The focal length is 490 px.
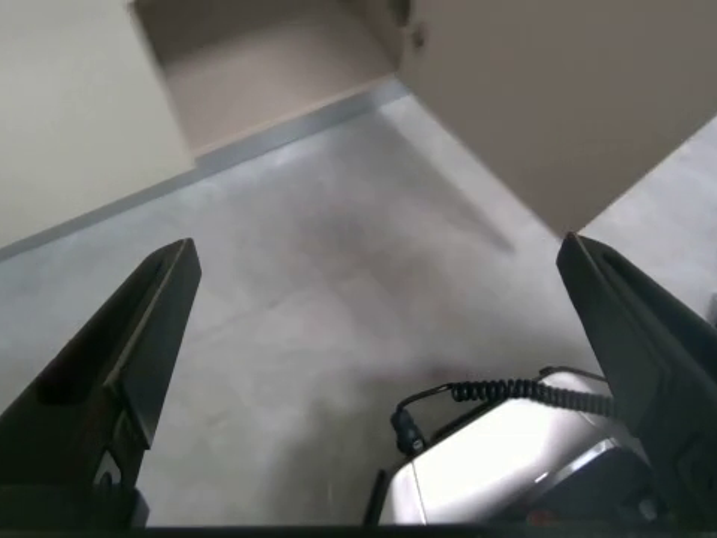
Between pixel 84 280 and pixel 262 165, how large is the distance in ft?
1.204

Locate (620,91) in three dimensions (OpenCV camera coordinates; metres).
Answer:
(0.282, -0.191, 0.528)

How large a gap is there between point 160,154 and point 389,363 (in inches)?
18.54

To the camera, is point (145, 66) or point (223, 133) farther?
point (223, 133)

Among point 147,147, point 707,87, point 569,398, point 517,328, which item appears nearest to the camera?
point 707,87

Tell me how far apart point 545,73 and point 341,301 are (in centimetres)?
44.6

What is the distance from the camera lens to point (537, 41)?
1.886ft

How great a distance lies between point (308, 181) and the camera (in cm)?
89.6

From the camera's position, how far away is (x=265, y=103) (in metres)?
0.780

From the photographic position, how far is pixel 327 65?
0.821m

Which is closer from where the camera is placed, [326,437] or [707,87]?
[707,87]

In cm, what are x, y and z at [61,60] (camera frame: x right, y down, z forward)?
(-30.6, -21.5, 48.8)

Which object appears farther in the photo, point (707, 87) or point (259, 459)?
point (259, 459)

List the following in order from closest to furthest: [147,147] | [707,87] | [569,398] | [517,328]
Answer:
[707,87] < [569,398] < [147,147] < [517,328]

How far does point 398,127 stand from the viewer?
0.953 metres

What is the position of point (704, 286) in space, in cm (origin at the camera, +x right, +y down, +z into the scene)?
(62.0, 3.1, 87.9)

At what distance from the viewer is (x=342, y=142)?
3.055 feet

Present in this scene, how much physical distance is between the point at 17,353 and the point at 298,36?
0.697 meters

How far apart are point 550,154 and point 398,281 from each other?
31.3cm

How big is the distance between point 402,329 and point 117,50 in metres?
0.554

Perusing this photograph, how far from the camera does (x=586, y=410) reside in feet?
1.763

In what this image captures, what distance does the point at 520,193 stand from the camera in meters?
0.748

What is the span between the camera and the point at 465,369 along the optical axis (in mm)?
788
